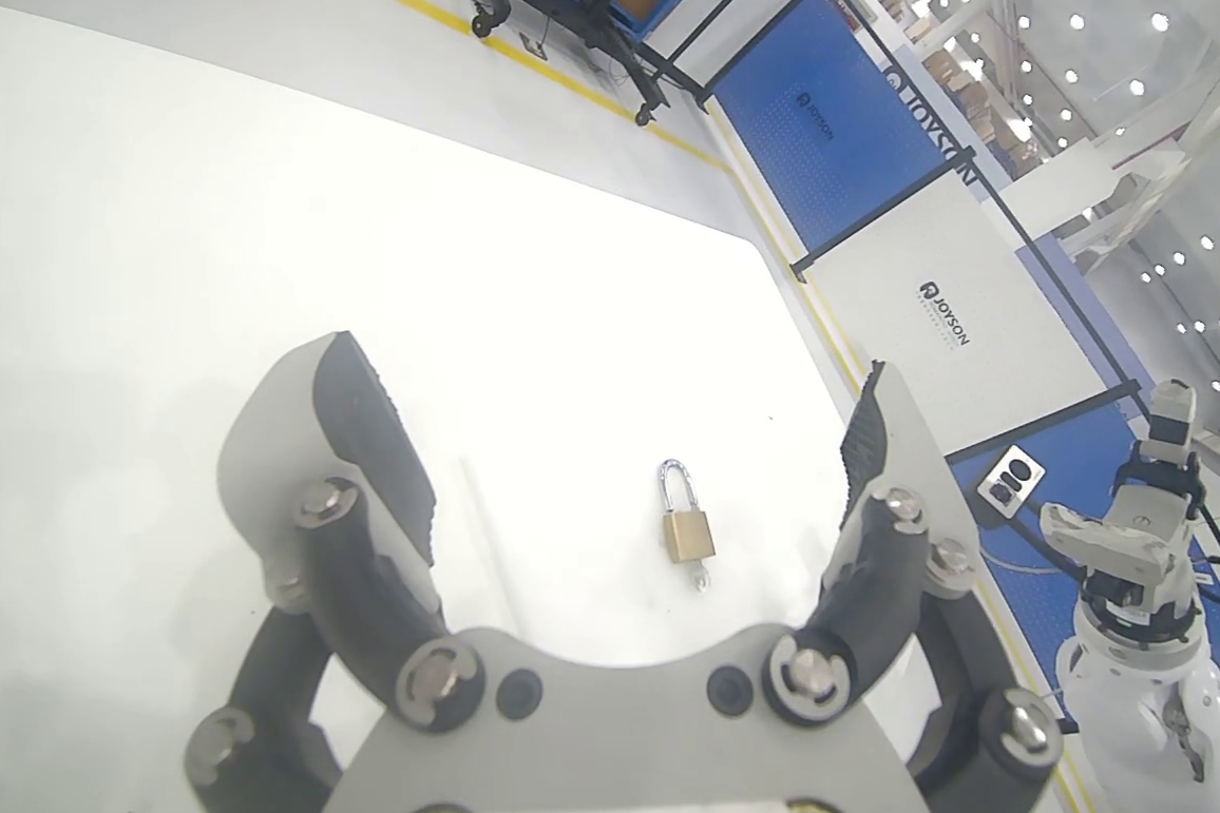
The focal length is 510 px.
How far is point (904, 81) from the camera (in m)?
2.73
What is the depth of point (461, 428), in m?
0.29
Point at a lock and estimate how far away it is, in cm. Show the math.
Position in the image: (689, 543)
Endpoints: (667, 459), (701, 589)
Apparent size = sqrt((701 - 667)^2 + (589 - 459)^2) = 134 px
Actual size: about 9.7 cm
Depth = focal length * actual size / apparent size = 510 * 9.7 / 134 = 36.9 cm
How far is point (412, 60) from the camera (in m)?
1.61
